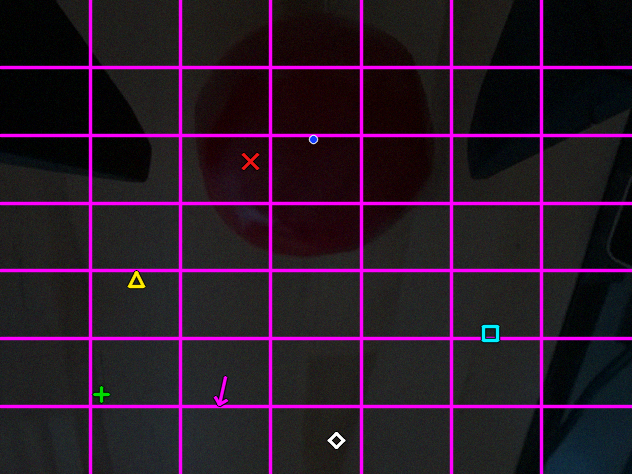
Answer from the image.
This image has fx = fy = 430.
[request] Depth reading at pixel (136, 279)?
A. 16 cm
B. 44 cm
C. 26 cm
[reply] A
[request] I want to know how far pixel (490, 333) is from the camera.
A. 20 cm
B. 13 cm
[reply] A
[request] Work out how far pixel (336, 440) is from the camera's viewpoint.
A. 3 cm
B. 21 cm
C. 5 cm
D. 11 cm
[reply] B
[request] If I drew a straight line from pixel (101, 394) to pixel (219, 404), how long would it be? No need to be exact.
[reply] 5 cm
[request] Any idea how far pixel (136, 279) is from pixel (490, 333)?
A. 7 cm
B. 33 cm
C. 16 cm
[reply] C
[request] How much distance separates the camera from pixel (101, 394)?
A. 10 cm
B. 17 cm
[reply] B
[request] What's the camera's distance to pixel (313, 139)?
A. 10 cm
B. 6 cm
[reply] A
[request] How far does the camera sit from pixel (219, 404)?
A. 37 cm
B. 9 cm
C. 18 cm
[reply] C
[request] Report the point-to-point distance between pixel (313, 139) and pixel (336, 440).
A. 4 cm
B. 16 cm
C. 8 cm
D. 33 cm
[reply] B
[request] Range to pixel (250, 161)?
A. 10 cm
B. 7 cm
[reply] A
